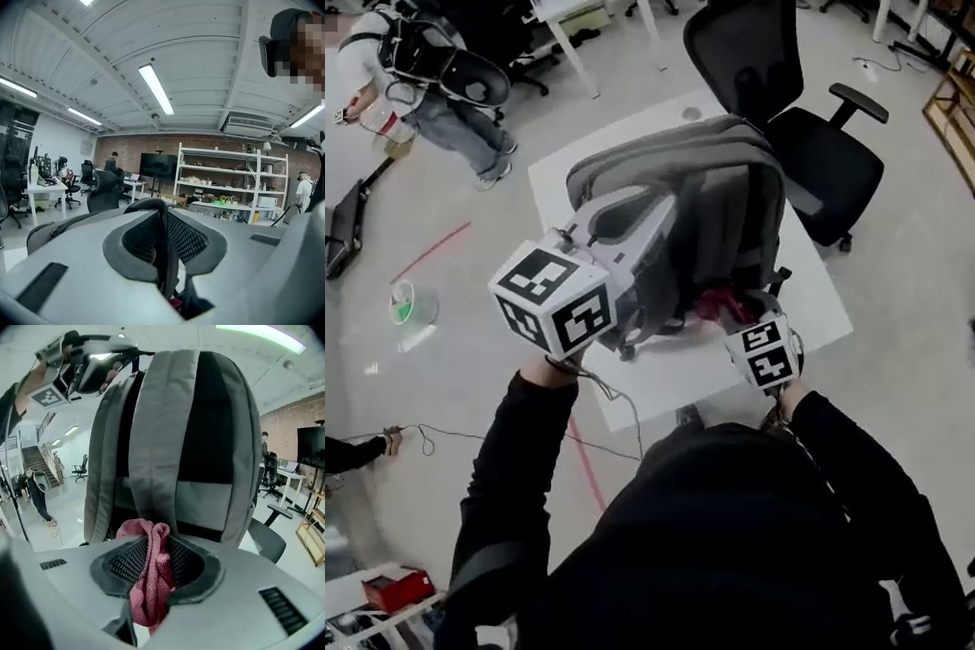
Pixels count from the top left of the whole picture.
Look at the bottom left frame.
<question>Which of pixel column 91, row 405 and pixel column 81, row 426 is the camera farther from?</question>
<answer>Pixel column 81, row 426</answer>
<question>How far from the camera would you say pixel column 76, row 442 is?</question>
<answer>3.50 m</answer>
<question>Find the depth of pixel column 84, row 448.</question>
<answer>3.51 m</answer>
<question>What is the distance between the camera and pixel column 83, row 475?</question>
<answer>3.72 m</answer>
